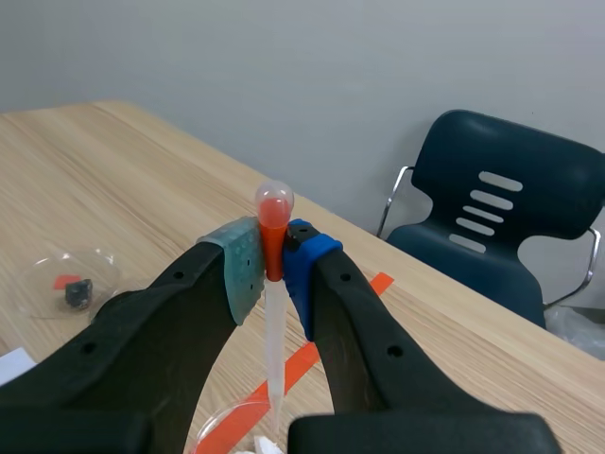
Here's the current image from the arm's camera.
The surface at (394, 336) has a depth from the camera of 6.9 cm.
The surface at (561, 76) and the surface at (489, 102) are 15.7 cm apart.
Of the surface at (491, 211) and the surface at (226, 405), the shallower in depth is the surface at (226, 405).
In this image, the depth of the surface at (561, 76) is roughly 83.6 cm.
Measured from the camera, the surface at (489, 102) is 89.9 cm away.
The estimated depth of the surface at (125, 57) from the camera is 96.3 cm.
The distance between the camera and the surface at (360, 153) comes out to 103.6 cm.
